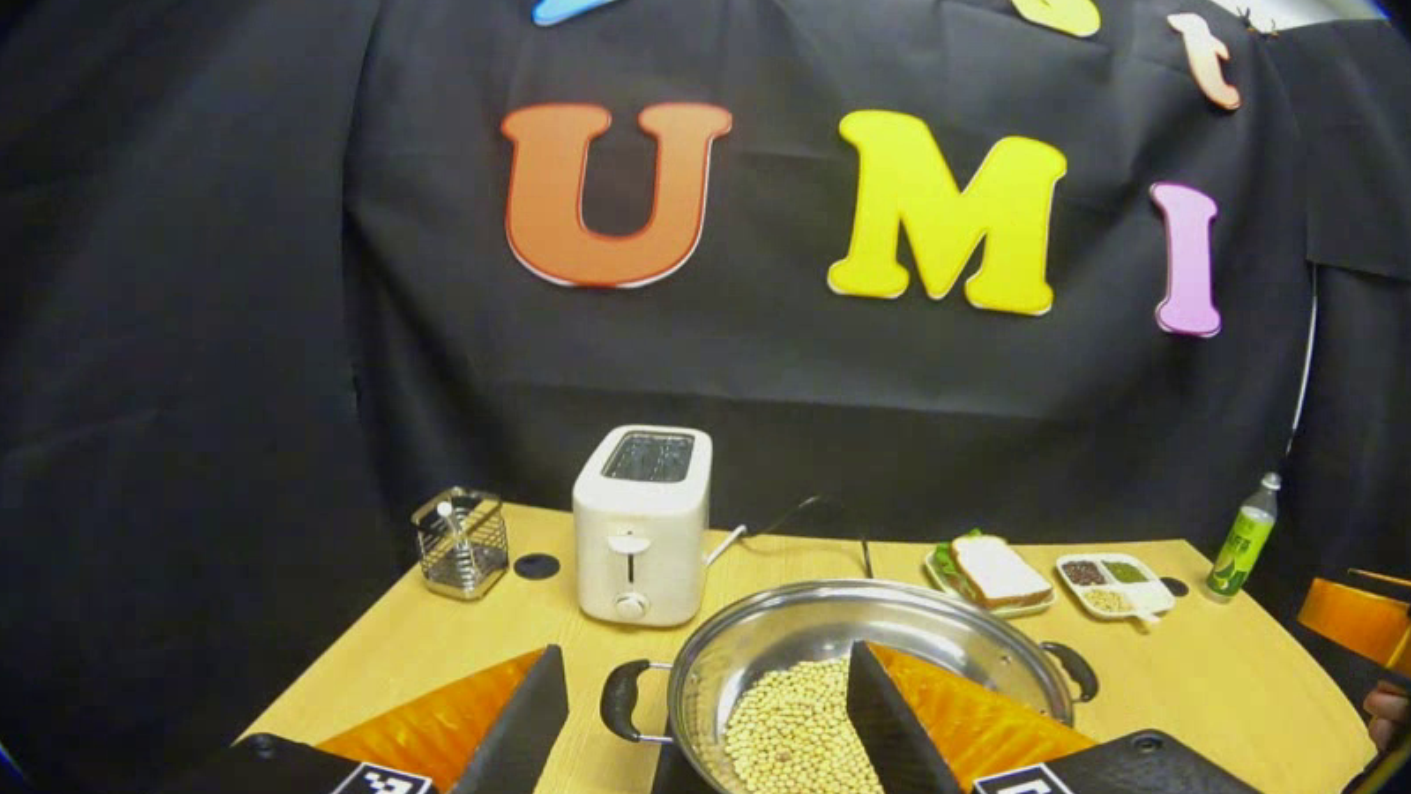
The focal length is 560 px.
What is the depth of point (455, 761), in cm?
8.0
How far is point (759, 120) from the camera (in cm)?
63.6
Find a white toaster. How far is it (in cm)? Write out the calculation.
Position in the image: (646, 477)
Edges: (575, 522), (706, 528)
Apparent span = sqrt((706 - 575)^2 + (528 - 522)^2) = 131 px
Physical span ≈ 11.4 cm
Distance = focal length * physical span / apparent span = 560 * 11.4 / 131 = 48.7 cm
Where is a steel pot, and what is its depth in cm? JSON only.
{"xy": [794, 623], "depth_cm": 38.6}
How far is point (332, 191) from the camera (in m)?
0.569
